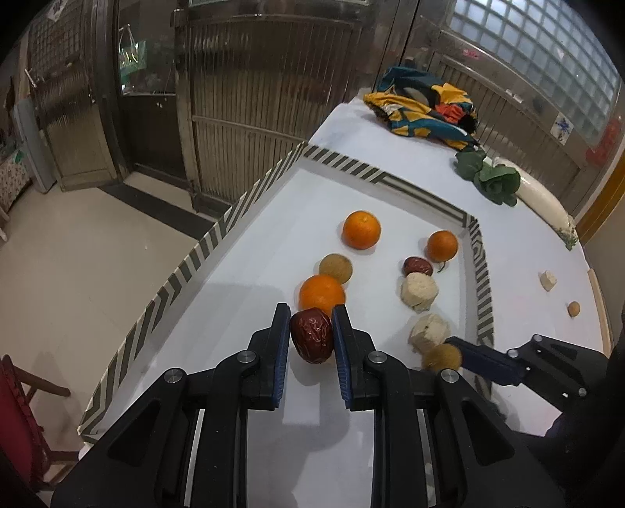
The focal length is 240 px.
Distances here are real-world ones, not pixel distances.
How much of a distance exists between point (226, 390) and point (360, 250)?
0.565ft

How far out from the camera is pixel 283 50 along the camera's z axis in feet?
1.74

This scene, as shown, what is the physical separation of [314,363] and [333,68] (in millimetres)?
734

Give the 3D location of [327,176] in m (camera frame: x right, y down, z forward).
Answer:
(0.021, -0.092, 0.269)

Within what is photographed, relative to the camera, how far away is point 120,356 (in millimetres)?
93

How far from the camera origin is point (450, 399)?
2.18 inches

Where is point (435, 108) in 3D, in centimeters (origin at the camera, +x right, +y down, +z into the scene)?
(30.2, -35.2, 44.2)

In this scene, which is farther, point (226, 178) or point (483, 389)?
point (226, 178)

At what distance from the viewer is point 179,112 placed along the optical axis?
2.631 ft

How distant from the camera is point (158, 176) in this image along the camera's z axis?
1.35 metres

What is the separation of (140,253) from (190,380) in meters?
1.29

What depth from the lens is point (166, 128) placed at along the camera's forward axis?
103.0cm

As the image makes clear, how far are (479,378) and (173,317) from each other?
221 mm

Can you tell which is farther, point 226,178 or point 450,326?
point 226,178

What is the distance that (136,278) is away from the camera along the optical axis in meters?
0.96

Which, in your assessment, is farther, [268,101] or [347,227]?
[268,101]

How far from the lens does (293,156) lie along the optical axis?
243mm

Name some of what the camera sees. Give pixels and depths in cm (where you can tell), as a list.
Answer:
- pale chunk [547,280]
- striped tray [203,250]: 15.3 cm
- wrinkled red date [311,341]: 10.7 cm
- small brown fruit [573,308]
- white tablecloth [523,250]
